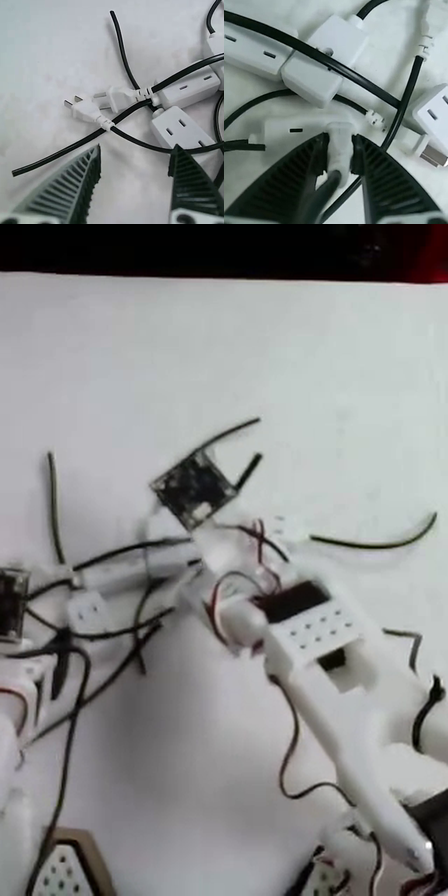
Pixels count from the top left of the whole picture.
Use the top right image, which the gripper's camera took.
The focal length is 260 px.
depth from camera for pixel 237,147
approximately 14.1 cm
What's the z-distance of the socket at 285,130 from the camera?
approximately 15.6 cm
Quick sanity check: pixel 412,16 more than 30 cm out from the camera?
no
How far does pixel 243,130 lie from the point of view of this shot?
approximately 15.7 cm
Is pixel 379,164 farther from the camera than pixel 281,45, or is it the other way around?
pixel 281,45
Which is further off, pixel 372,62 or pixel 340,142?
pixel 372,62
